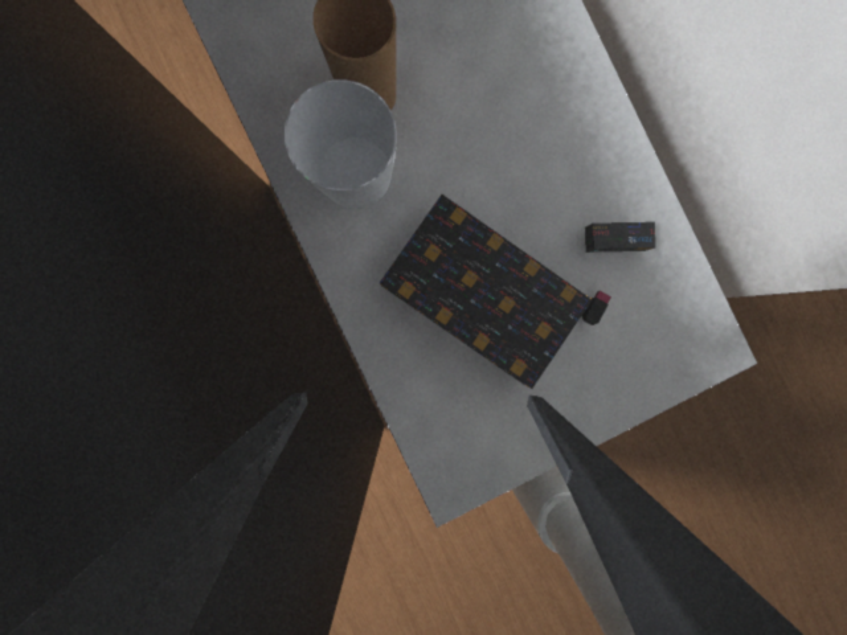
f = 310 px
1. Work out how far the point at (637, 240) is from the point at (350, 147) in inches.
17.3 inches
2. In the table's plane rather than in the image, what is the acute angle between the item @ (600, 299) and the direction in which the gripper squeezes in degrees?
62 degrees
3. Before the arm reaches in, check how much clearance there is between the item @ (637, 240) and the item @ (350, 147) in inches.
11.5 inches
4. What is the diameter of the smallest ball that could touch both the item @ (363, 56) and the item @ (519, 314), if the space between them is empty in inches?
5.9 inches
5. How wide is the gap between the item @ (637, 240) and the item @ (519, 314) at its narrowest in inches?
2.6 inches
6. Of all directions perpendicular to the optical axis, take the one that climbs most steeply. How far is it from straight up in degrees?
88 degrees
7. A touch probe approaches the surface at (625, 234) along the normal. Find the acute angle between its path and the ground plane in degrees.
90 degrees
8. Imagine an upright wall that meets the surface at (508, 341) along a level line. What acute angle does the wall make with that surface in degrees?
90 degrees
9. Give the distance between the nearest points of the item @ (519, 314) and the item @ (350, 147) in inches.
2.7 inches
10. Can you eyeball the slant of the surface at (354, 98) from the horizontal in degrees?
83 degrees
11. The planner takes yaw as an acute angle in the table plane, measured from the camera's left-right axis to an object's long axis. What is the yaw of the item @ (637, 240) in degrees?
2 degrees
